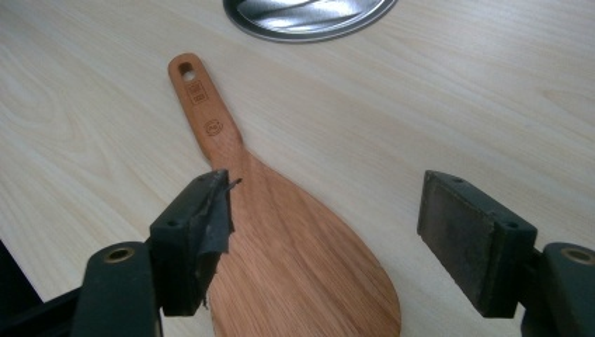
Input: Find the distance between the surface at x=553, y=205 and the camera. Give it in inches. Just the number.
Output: 5.7
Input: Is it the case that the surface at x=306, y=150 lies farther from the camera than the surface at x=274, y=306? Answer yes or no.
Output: Yes.
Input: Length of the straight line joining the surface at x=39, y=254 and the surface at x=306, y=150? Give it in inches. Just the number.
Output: 6.2
